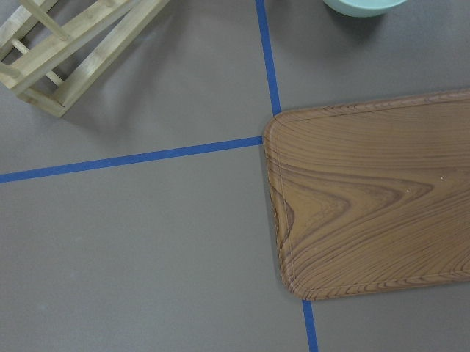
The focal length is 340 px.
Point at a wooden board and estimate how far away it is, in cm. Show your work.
Location: (369, 179)
Opposite edges: (365, 103), (388, 290)
Size in pixels = √((388 - 365)² + (290 - 103)²) = 188 px
Real size ≈ 21.2 cm
Depth = focal length · real size / size in pixels = 340 · 21.2 / 188 = 38.3 cm
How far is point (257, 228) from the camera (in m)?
0.40
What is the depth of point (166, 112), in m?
0.41
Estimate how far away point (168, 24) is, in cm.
41.0
